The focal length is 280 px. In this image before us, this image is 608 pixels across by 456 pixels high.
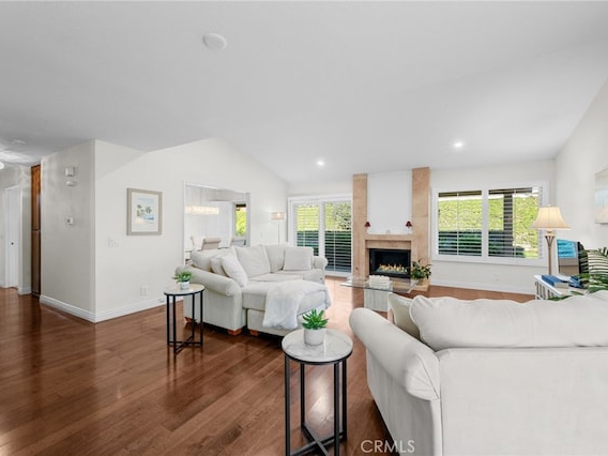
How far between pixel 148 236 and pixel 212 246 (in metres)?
2.76

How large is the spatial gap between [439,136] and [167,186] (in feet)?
14.8

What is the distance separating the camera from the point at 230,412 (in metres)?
1.89

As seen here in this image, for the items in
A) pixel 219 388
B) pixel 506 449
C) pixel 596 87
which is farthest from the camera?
pixel 596 87

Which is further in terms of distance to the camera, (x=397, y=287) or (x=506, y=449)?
(x=397, y=287)

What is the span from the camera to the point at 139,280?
4185 millimetres

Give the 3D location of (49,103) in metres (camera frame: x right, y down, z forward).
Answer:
(-2.36, -1.16, 2.62)

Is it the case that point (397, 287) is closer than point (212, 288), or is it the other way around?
point (212, 288)

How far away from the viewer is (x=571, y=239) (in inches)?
161

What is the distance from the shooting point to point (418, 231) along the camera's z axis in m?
5.84

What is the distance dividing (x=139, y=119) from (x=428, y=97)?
352 cm

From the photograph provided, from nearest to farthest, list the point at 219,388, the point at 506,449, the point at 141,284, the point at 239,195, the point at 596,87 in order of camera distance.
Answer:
1. the point at 506,449
2. the point at 219,388
3. the point at 596,87
4. the point at 141,284
5. the point at 239,195

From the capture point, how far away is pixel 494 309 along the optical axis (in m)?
1.24

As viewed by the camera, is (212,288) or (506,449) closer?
(506,449)

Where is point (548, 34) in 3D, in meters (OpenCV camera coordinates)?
(1.60, -1.26, 1.86)

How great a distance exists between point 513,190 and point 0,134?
7.85 meters

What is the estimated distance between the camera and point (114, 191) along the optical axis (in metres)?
3.91

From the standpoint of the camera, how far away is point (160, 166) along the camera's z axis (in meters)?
4.53

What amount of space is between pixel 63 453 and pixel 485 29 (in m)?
3.48

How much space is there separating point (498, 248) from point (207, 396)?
5649 millimetres

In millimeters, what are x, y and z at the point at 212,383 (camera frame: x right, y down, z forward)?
(-725, 1233, 2237)

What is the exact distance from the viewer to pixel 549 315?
3.93ft

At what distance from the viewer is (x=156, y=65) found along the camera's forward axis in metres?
2.08
